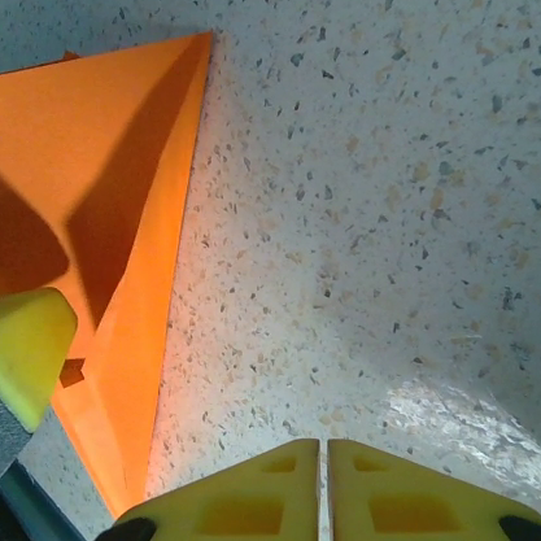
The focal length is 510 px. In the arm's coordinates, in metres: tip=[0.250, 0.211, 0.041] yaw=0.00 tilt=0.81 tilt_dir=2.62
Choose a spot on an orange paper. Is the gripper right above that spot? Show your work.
Orange paper: at (56, 166)
Spot straight below the gripper: (420, 415)
Error right in the image ≈ -0.109 m
Error up in the image ≈ 0.064 m
Image right, in the arm's axes = (cos(yaw), sin(yaw)) = (cos(0.00), sin(0.00)) = (1.000, 0.000)
Image up, in the arm's axes = (-sin(yaw), cos(yaw)) = (0.000, 1.000)
Move = error right × image right + error up × image up = -0.109 × (1.000, 0.000) + 0.064 × (0.000, 1.000) = (-0.109, 0.064) m
Target = tip + move = (0.250, 0.211) + (-0.109, 0.064) = (0.141, 0.275) m
Distance to move = √((-0.109)² + 0.064²) = 0.126 m
Lined up (within 0.02 m)? 0.126 ≥ 0.02, so no
